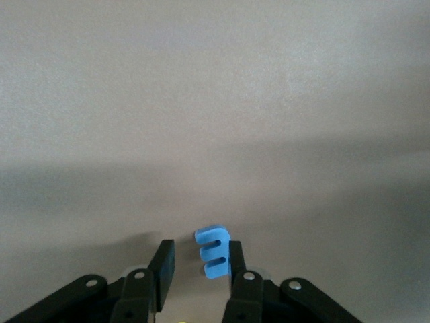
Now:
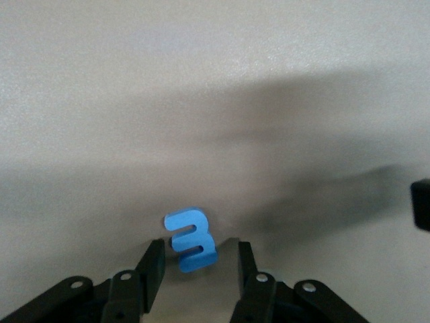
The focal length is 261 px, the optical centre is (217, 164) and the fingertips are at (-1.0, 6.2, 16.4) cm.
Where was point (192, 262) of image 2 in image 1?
[216, 270]
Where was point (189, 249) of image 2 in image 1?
[214, 260]
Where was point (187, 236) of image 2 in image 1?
[212, 249]
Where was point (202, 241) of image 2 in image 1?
[225, 253]
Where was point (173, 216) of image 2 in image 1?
[202, 232]
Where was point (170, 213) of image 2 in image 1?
[200, 230]
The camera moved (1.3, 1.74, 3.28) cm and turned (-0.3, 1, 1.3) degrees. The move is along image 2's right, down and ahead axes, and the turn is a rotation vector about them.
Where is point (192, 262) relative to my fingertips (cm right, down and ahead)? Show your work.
Same point in image 1: (216, 270)
Lens distortion: small
With the camera's turn undone = (216, 270) rotated by (0.3, -1, -1.3) degrees = (214, 268)
Parallax in x = 214 − 192 = 22 px
Pixels from centre = 214 − 217 = -3 px
Depth = (focal length × move right − pixels from centre × move ahead) ÷ parallax = (261 × 1.3 − (-3) × 3.28) ÷ 22 = (339.3 − (-9.84)) ÷ 22 = 349.14 ÷ 22 = 15.9 cm
Right of the camera = (x − centre x) × depth ÷ focal length = (192 − 217) × 15.9 ÷ 261 = -1.5 cm
Down from the camera = (y − centre y) × depth ÷ focal length = (262 − 164) × 15.9 ÷ 261 = 6.0 cm
Offset = (right, down, depth) − fingertips = (-1.5, 6.0, 15.9) − (-1.0, 6.2, 16.4) = (-0.5, -0.2, -0.5) cm
Would the fingertips close on that exact spot? yes
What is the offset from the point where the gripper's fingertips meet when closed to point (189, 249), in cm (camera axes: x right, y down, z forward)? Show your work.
Same point in image 1: (214, 260)
Lens distortion: small
With the camera's turn undone = (214, 260) rotated by (0.3, -1, -1.3) degrees = (212, 259)
Parallax in x = 212 − 189 = 23 px
Pixels from centre = 212 − 217 = -5 px
Depth = (focal length × move right − pixels from centre × move ahead) ÷ parallax = (261 × 1.3 − (-5) × 3.28) ÷ 23 = (339.3 − (-16.4)) ÷ 23 = 355.7 ÷ 23 = 15.5 cm
Right of the camera = (x − centre x) × depth ÷ focal length = (189 − 217) × 15.5 ÷ 261 = -1.7 cm
Down from the camera = (y − centre y) × depth ÷ focal length = (249 − 164) × 15.5 ÷ 261 = 5.0 cm
Offset = (right, down, depth) − fingertips = (-1.7, 5.0, 15.5) − (-1.0, 6.2, 16.4) = (-0.7, -1.2, -0.9) cm
Would the fingertips close on that exact spot? maybe
